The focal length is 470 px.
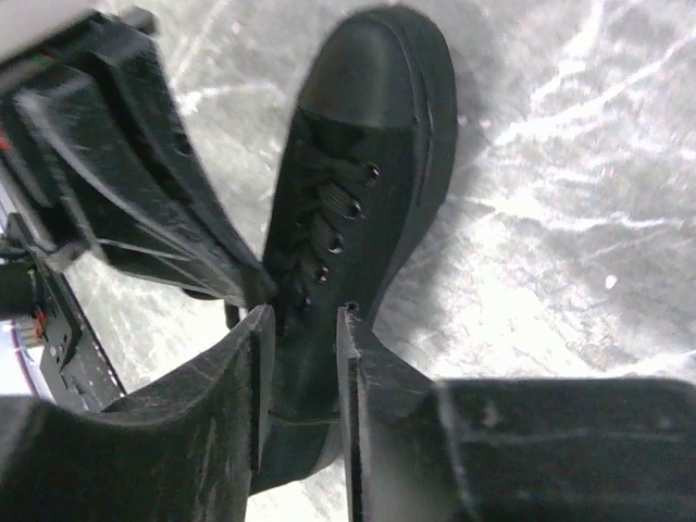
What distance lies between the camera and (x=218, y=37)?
1.021 ft

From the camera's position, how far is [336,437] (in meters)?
0.249

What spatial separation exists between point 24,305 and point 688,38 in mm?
577

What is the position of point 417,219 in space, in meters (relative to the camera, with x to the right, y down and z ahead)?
(0.030, -0.019, 0.212)

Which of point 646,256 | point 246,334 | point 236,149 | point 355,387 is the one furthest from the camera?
point 236,149

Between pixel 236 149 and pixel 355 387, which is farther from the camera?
pixel 236 149

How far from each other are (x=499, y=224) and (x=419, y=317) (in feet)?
0.200

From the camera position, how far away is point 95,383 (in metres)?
0.458

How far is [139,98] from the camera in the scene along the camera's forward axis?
17.1 centimetres

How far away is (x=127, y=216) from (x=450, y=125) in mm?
148

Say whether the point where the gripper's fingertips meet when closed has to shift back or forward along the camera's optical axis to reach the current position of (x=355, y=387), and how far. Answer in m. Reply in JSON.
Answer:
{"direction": "back", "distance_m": 0.060}

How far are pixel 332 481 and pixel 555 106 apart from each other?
0.235 metres

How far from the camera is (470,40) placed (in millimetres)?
213

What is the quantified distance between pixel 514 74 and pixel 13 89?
0.190 meters

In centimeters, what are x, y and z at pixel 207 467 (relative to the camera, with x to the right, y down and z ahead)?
(-2.1, 3.0, 6.8)

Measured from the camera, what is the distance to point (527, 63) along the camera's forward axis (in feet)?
0.658

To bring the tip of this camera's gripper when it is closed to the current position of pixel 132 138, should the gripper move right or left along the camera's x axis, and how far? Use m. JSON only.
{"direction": "left", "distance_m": 0.071}

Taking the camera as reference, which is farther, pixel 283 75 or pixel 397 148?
pixel 283 75

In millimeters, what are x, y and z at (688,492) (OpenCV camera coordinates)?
(22, 15, 31)

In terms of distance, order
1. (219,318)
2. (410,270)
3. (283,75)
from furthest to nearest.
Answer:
(219,318) > (283,75) > (410,270)

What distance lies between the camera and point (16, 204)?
18.6 centimetres

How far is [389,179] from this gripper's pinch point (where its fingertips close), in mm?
78

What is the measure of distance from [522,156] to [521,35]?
1.98 inches

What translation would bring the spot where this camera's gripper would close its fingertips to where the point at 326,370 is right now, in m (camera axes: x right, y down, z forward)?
(0.003, 0.033, 0.070)

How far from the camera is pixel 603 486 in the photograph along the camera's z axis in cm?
3.1

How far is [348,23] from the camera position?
0.677 feet

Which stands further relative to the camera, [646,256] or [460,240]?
[460,240]
